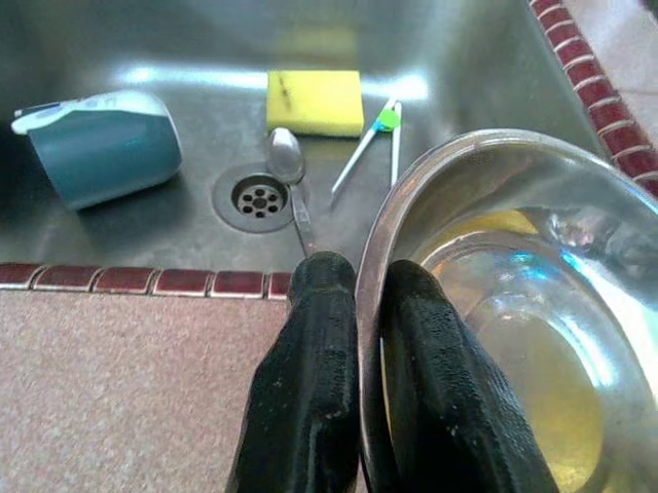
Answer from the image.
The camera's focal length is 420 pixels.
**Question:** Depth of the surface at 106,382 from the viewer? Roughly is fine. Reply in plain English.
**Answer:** Roughly 13 cm from the viewpoint.

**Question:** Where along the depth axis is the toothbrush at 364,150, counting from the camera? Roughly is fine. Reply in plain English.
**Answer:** It's about 40 cm away.

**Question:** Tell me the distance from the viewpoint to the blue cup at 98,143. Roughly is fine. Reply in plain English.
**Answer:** 29 cm.

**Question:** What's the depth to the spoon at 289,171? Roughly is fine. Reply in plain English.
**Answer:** It's roughly 37 cm from the lens.

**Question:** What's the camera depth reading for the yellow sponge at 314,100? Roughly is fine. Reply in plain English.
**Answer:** Somewhere near 40 cm.

